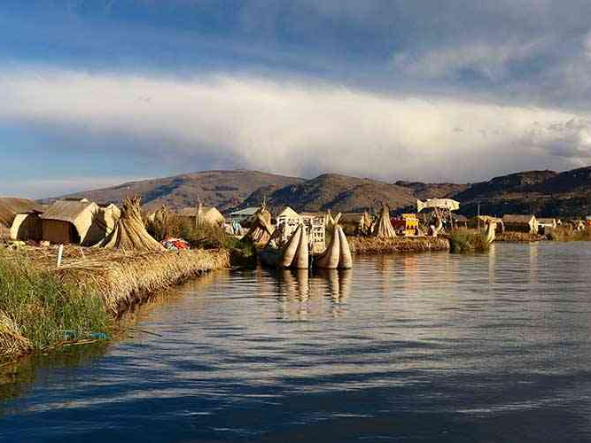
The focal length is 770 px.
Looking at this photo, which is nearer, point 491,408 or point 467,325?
point 491,408

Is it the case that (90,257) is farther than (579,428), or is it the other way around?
(90,257)

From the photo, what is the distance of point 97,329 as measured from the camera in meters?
15.0

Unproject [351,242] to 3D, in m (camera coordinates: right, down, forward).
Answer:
(3.93, 1.47, 54.60)

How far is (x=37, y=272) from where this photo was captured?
592 inches

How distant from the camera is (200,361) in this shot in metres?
13.4

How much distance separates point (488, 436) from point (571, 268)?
33.5 m

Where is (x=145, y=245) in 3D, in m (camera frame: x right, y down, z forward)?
(-5.70, 0.93, 29.25)

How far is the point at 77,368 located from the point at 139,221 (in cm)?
1772

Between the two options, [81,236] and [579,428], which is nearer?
[579,428]

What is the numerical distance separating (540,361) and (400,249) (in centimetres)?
4387

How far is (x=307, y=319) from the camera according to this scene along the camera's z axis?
1923cm

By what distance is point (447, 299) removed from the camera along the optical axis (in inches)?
956

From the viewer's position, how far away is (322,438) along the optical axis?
9193 millimetres

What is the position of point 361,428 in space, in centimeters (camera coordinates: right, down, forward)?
(81, 256, 960)

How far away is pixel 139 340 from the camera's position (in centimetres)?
1526

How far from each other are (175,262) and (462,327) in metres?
12.9

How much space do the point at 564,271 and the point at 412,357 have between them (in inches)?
1031

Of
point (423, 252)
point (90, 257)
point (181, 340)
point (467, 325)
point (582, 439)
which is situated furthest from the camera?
point (423, 252)

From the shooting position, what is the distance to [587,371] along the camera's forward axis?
13115mm

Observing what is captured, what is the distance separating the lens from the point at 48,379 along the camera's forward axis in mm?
11577

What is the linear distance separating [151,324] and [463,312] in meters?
8.51

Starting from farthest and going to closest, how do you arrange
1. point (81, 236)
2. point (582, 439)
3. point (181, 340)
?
point (81, 236) > point (181, 340) > point (582, 439)
